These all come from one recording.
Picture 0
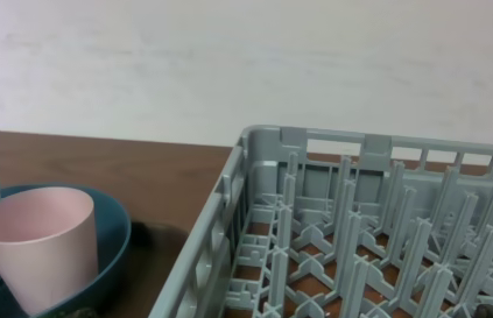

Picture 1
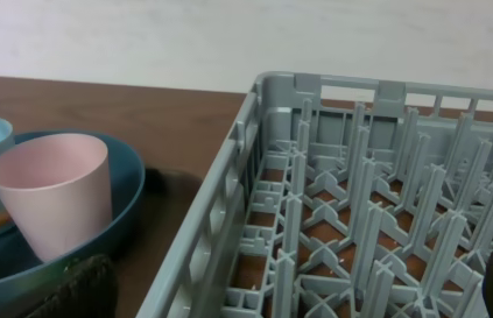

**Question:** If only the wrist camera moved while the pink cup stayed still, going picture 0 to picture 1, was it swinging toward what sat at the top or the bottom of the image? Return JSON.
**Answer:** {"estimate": "the bottom"}

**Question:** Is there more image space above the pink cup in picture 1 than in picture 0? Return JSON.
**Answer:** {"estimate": "no"}

